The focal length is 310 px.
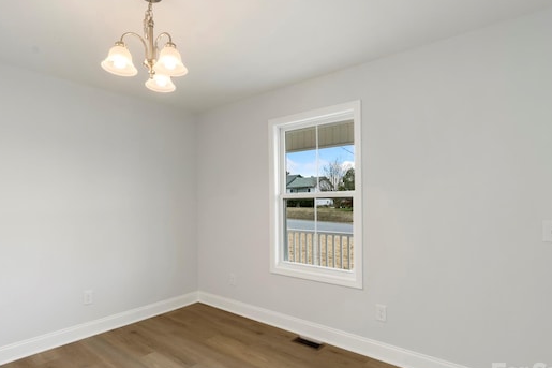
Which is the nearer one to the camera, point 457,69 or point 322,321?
point 457,69

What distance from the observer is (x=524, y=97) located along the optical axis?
2.07 m

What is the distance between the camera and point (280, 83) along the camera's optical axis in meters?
3.11

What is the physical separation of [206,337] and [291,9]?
2819 mm

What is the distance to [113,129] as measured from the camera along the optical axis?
3.20m

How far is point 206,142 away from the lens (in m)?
3.94

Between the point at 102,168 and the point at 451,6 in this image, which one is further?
the point at 102,168

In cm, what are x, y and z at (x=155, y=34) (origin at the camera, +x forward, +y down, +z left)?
(213, -103, 84)

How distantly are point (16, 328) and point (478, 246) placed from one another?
12.1 ft

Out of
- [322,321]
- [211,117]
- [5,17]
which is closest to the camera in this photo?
[5,17]

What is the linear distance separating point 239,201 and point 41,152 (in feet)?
6.48

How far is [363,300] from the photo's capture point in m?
2.62

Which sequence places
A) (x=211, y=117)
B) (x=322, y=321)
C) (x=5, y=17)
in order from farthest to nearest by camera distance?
(x=211, y=117)
(x=322, y=321)
(x=5, y=17)

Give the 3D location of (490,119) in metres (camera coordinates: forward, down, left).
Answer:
(2.17, -0.43, -1.44)

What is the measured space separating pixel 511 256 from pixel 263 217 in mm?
2118

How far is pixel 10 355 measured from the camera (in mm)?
2354

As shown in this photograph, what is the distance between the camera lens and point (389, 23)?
214cm

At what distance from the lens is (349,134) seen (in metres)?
2.91

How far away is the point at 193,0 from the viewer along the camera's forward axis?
183 cm

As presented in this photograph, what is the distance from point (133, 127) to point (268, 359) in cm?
274

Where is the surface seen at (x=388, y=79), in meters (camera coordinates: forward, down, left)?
(2.60, -0.84, -0.91)

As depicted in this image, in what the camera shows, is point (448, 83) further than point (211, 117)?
No

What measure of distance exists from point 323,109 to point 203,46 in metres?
1.21
